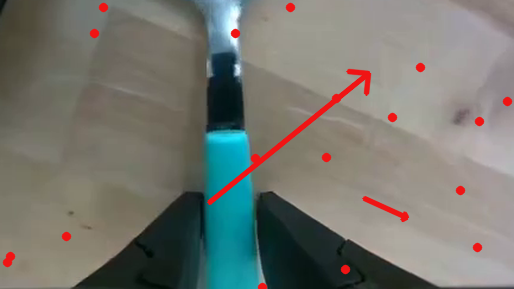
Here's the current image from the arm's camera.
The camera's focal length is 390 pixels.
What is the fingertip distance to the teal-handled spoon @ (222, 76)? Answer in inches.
1.6 inches
